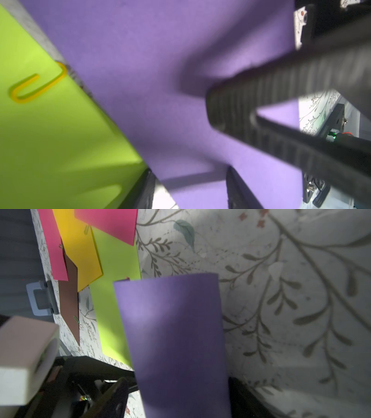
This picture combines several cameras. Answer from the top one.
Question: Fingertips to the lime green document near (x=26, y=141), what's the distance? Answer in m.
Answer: About 0.079 m

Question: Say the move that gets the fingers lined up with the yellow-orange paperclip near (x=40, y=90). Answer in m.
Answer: 0.061 m left; 0.058 m up

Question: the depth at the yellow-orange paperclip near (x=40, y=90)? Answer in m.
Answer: About 0.064 m

